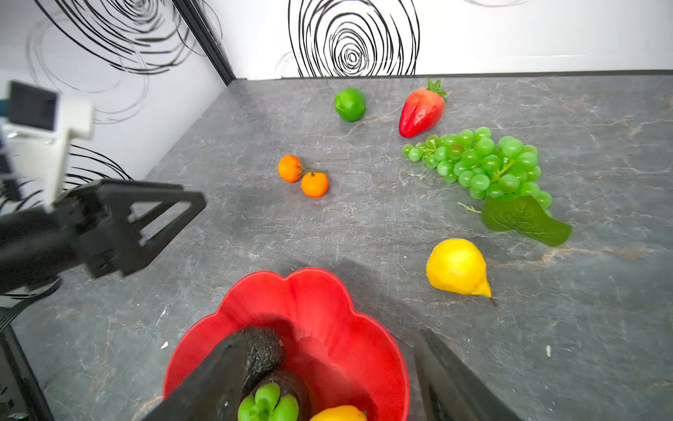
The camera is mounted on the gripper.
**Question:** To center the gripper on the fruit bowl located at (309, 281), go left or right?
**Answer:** Left

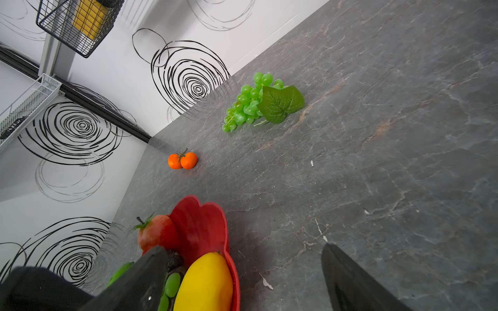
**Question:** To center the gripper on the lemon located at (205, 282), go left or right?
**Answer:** Left

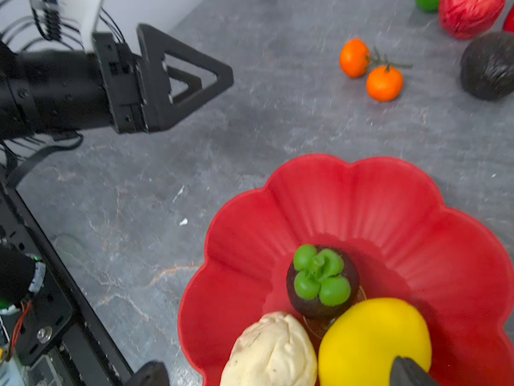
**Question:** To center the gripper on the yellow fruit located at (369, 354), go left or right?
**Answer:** Right

